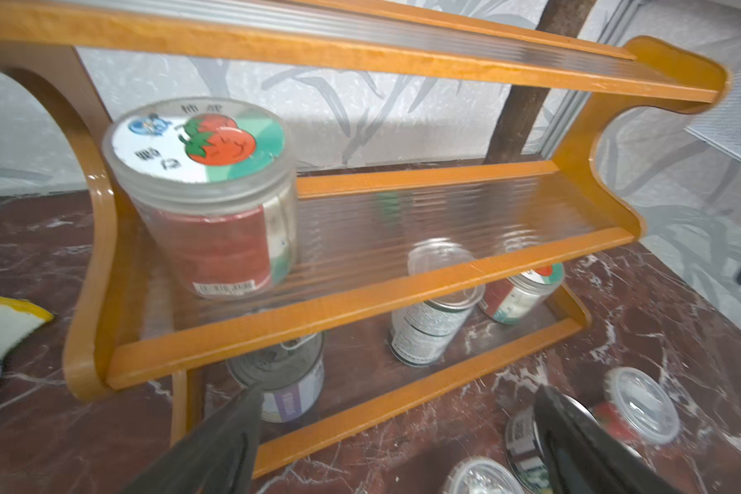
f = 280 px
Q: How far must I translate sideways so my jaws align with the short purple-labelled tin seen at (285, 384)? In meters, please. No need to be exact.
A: left by 0.08
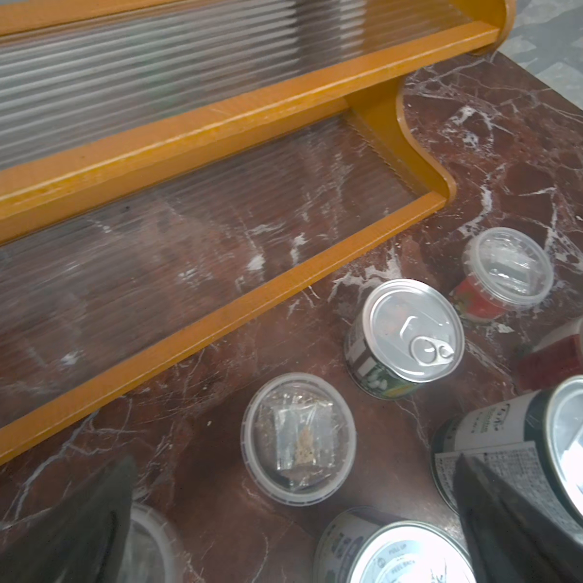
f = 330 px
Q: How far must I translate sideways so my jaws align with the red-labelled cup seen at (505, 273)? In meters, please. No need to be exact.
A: right by 0.18
